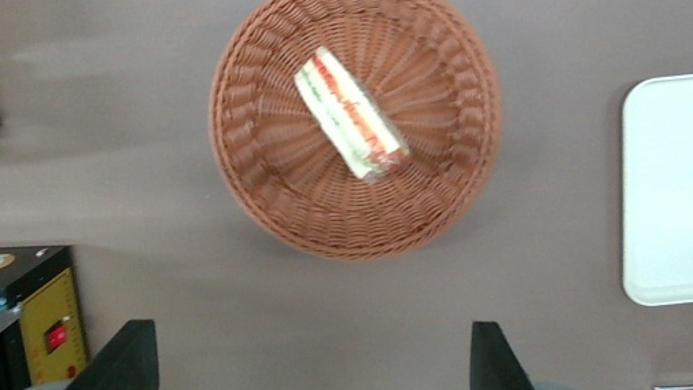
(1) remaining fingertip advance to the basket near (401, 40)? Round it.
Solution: 16 in.
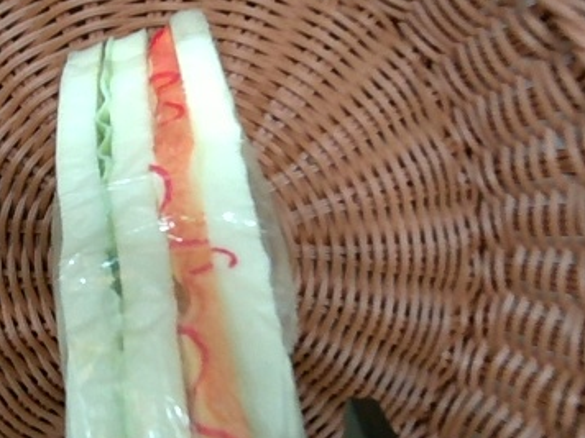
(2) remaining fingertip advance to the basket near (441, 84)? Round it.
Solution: 3 in.
